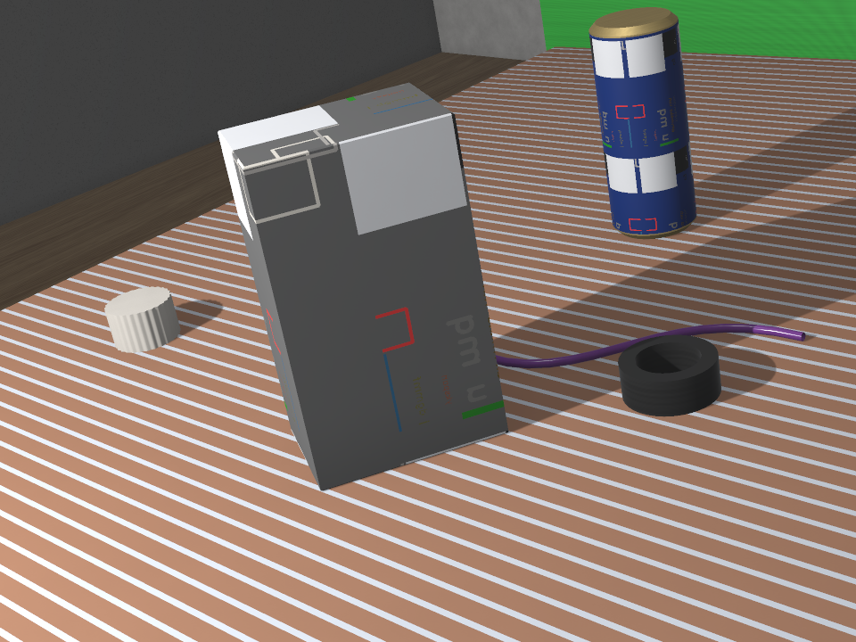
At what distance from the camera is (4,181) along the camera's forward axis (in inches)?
149.66

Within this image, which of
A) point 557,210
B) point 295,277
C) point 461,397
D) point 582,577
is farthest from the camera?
point 557,210

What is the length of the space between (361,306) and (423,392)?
0.180 feet

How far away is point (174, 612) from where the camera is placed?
56.7cm

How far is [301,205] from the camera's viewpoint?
0.580 m

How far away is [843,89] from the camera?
1039 mm

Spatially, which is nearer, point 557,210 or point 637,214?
point 637,214

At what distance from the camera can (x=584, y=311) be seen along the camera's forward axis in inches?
29.97

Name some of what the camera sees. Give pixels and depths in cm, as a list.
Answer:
- can [644, 121]: 80.2 cm

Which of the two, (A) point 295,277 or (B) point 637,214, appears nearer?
(A) point 295,277

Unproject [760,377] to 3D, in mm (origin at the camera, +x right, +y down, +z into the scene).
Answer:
(163, 28, 660)

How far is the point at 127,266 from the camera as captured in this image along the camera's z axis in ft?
3.142

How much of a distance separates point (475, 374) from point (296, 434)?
100 mm

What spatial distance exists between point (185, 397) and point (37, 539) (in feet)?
0.449

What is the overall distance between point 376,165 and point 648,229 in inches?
11.61

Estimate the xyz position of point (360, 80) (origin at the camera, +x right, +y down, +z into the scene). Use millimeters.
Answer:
(-228, -813, 4561)

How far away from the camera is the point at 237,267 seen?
0.919 metres

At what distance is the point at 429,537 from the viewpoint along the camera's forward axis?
58.4cm
